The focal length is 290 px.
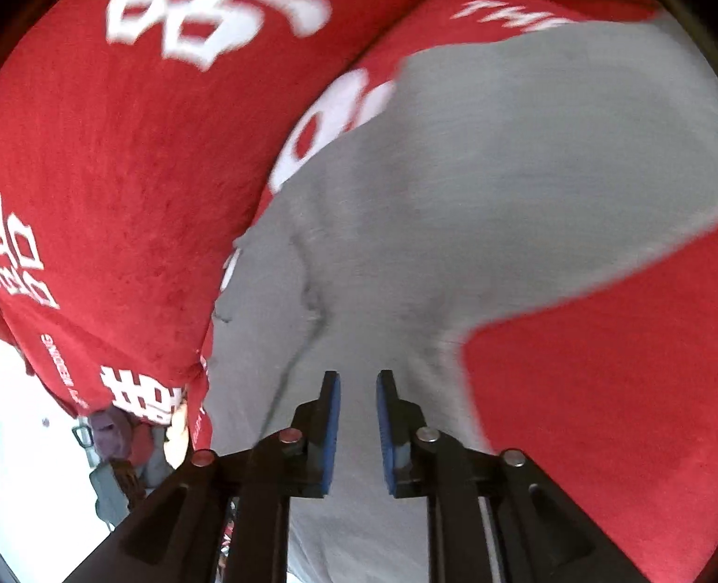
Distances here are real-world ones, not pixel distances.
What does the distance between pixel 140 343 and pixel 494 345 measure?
19.08 inches

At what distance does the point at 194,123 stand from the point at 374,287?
18.4cm

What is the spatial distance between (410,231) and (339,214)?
0.186ft

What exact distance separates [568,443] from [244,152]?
0.920 ft

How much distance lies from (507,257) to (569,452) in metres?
0.08

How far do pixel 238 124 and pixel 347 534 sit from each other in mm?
320

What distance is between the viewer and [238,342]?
29.6cm

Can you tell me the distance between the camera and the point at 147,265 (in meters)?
0.25

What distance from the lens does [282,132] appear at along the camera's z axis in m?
0.21

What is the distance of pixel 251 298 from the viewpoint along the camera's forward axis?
0.879 ft

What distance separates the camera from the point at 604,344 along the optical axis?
0.239ft

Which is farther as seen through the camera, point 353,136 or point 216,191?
point 216,191

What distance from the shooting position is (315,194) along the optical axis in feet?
0.64

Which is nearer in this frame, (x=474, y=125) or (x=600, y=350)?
(x=600, y=350)

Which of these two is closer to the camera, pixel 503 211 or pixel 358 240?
pixel 503 211

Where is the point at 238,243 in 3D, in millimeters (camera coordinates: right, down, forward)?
(-130, -53, 290)

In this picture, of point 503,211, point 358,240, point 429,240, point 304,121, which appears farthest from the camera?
point 304,121

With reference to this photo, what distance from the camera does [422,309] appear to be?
0.421 feet

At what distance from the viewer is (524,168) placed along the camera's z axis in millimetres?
94

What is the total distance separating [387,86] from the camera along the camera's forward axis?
0.16 metres

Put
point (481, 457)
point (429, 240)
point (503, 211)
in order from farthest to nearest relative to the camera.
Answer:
point (429, 240)
point (503, 211)
point (481, 457)

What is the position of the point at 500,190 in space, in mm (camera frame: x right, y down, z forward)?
(57, -41, 102)

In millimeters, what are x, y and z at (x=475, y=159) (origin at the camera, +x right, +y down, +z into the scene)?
(51, -59, 111)
